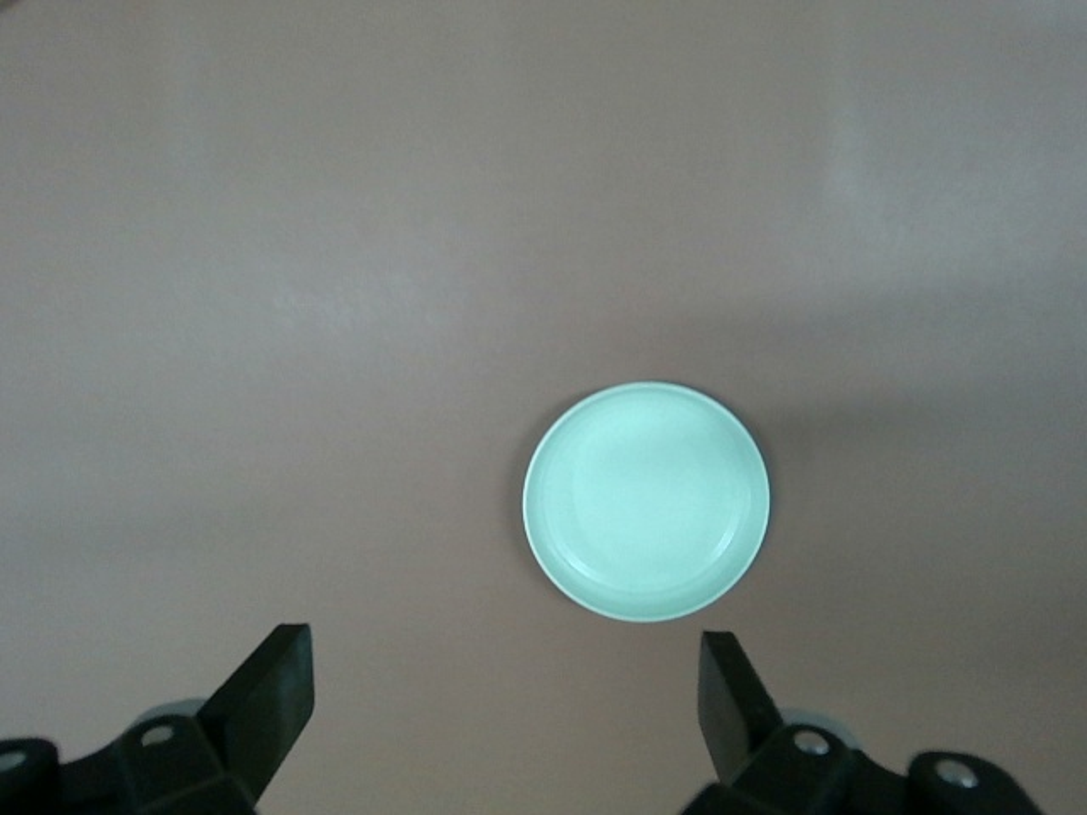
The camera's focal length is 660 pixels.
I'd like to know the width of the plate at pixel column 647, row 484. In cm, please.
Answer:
20.0 cm
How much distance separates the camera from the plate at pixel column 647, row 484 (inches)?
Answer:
21.9 in
